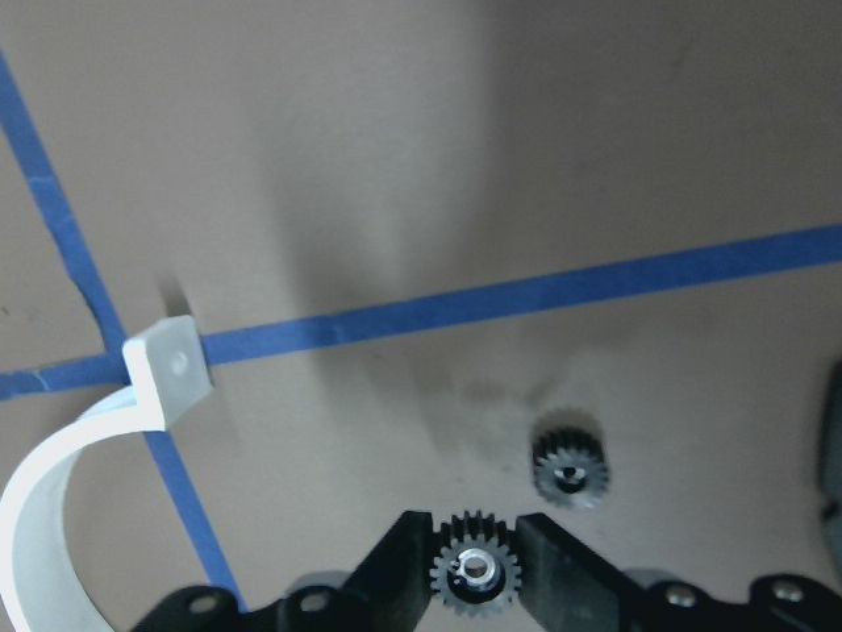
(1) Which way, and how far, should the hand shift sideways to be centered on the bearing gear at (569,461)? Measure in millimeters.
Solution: right: 30
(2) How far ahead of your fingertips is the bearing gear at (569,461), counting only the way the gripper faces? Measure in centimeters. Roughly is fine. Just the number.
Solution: 2
